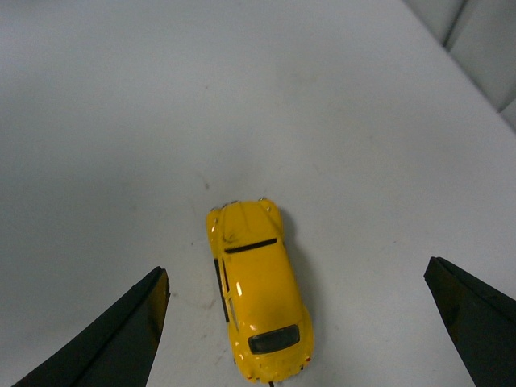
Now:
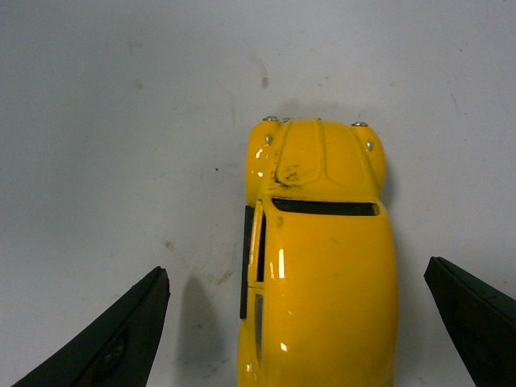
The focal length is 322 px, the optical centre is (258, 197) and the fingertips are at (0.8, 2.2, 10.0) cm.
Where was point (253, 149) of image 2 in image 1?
[209, 227]
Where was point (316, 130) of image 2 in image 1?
[239, 208]
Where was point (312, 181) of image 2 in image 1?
[242, 235]
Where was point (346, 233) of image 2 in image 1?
[261, 255]
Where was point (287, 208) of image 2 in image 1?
[233, 252]
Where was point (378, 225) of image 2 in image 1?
[277, 247]
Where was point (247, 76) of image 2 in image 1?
[196, 186]
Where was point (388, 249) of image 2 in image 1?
[285, 258]
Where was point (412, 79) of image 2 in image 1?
[290, 161]
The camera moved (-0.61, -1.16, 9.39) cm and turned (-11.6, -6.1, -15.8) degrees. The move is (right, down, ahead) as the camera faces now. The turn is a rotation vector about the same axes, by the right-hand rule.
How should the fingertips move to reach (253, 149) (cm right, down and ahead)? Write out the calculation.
In image 1: (209, 227)
Lens distortion: small
Without the rotation = (209, 227) rotated by (11.6, 6.1, 15.8) degrees = (246, 153)
Parallax in x = 246 - 253 = -7 px, too small to triangulate
Depth: about 10.5 cm
Right of the camera = (x - centre x) * depth / focal length = (253 - 258) * 10.5 / 322 = -0.2 cm
Down from the camera = (y - centre y) * depth / focal length = (149 - 197) * 10.5 / 322 = -1.6 cm
Offset = (right, down, depth) - fingertips = (-0.2, -1.6, 10.5) - (0.8, 2.2, 10.0) = (-1.0, -3.8, 0.5) cm
Between the fingers? no
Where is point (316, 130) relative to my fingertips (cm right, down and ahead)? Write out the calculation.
In image 1: (239, 208)
Lens distortion: small
Without the rotation = (239, 208) rotated by (11.6, 6.1, 15.8) degrees = (280, 142)
Parallax in x = 280 - 316 = -36 px
Pixels from centre = 280 - 258 = 22 px
Depth = (focal length * move right - pixels from centre * move ahead) / parallax = (322 * (-0.61) - 22 * 9.39) / (-36) = (-196.42 - 206.58) / (-36) = -403 / (-36) = 11.2 cm
Right of the camera = (x - centre x) * depth / focal length = (316 - 258) * 11.2 / 322 = 2.0 cm
Down from the camera = (y - centre y) * depth / focal length = (130 - 197) * 11.2 / 322 = -2.3 cm
Offset = (right, down, depth) - fingertips = (2.0, -2.3, 11.2) - (0.8, 2.2, 10.0) = (1.2, -4.5, 1.2) cm
Between the fingers? no
